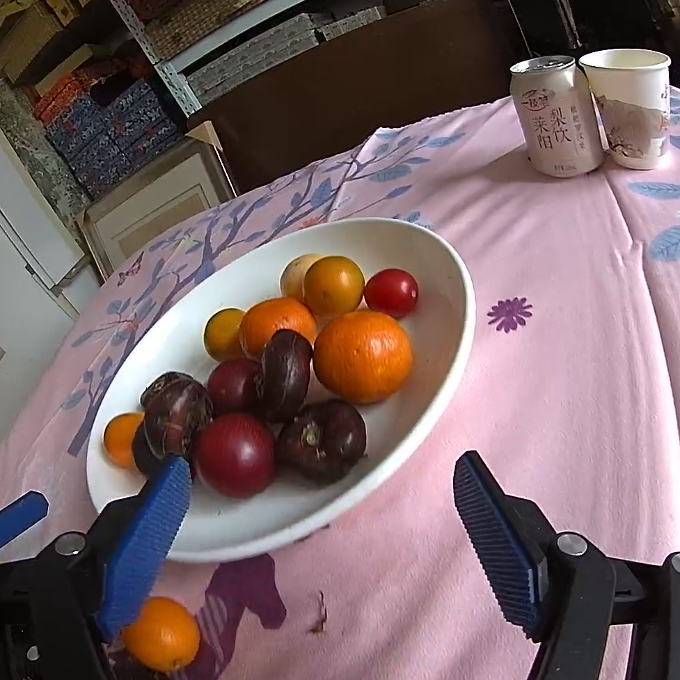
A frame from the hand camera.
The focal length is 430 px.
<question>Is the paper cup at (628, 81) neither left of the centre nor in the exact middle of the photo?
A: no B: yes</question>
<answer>B</answer>
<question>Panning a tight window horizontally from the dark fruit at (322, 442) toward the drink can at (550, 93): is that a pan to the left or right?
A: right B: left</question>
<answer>A</answer>
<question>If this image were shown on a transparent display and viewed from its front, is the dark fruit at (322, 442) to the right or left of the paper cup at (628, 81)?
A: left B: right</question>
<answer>A</answer>
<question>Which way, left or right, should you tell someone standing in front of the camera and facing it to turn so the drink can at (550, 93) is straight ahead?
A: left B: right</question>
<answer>A</answer>
